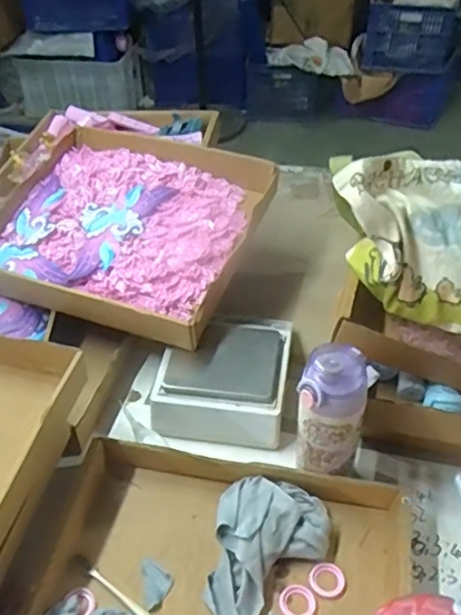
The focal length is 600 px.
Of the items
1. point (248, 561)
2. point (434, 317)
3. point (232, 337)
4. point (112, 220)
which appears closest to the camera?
point (248, 561)

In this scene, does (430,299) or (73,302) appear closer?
(430,299)

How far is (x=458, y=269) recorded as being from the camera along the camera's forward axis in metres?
0.667

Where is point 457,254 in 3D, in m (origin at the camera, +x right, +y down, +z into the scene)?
(0.247, -0.057, 0.670)

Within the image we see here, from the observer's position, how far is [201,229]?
95.8cm

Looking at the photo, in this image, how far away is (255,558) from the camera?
0.636 metres

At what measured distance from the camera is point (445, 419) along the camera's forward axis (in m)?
0.700

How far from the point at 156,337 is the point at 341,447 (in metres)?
0.308

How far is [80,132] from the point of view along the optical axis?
1.097 metres

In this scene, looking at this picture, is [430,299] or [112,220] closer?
[430,299]

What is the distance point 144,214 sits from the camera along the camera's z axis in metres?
0.973

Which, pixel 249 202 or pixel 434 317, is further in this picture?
pixel 249 202

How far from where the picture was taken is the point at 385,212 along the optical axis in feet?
2.182

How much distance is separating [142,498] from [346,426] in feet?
0.902

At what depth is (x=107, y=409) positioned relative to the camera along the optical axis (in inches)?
32.94

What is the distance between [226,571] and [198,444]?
0.178 metres

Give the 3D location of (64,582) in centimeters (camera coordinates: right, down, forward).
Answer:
(-18.5, 30.7, 64.5)

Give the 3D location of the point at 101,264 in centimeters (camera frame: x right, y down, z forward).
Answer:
(-19.5, -6.5, 90.0)

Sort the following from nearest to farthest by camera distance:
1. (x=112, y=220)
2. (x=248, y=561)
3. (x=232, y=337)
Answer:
(x=248, y=561), (x=232, y=337), (x=112, y=220)

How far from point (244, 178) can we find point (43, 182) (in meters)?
0.339

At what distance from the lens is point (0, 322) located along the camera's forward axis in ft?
2.926

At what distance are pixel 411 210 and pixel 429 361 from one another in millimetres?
177

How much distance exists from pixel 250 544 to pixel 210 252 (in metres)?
0.453
